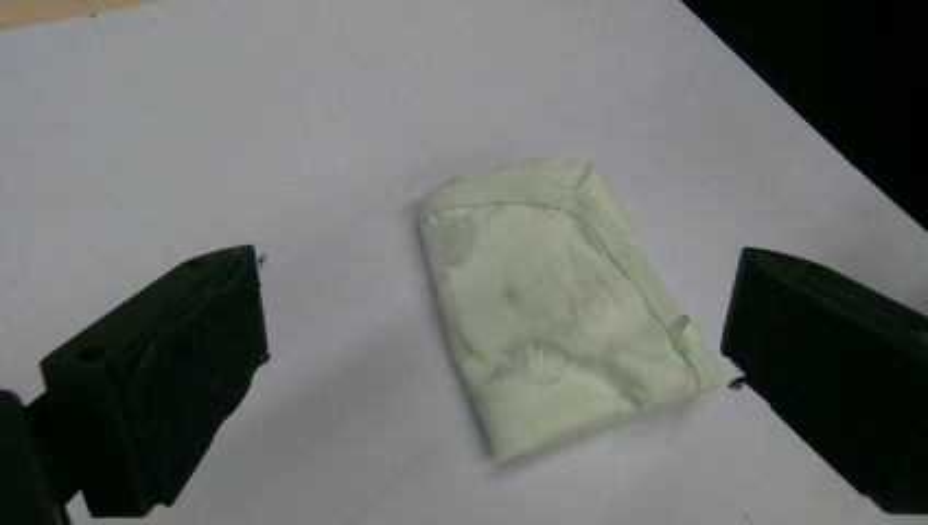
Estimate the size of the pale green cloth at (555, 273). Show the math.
Real size ≈ 12.7 cm
Opposite edges: (516, 164), (610, 426)
Size in pixels = √((610 − 516)² + (426 − 164)²) = 278 px
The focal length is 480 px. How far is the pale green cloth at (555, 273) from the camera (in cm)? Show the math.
Depth = focal length × real size ÷ size in pixels = 480 × 12.7 ÷ 278 = 21.9 cm
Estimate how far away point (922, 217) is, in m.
0.37
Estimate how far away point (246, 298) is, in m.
0.08
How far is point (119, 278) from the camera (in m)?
0.18
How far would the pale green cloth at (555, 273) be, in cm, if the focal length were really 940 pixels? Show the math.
Depth = focal length × real size ÷ size in pixels = 940 × 12.7 ÷ 278 = 42.9 cm
